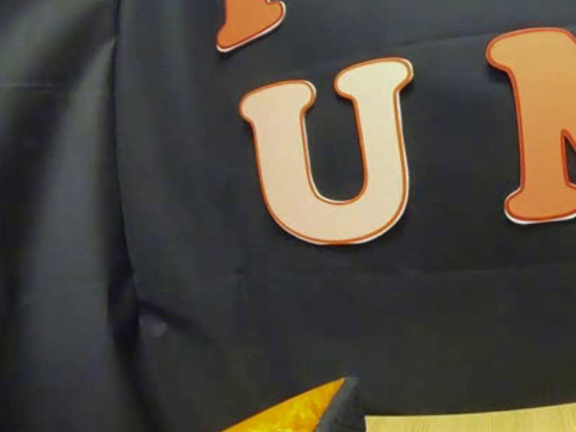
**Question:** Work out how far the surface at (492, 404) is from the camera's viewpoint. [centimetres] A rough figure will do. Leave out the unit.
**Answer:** 65

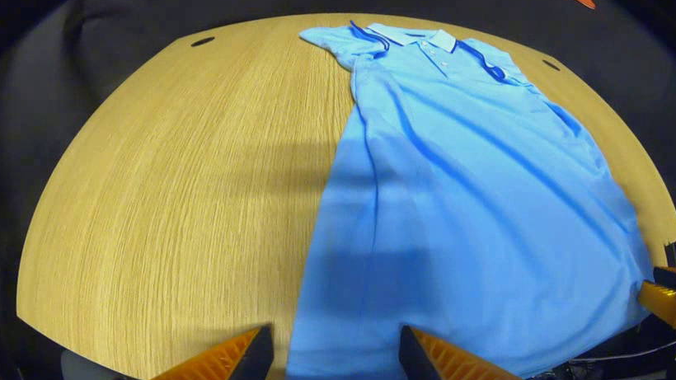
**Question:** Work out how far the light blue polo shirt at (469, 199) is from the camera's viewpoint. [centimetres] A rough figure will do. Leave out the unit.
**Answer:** 18

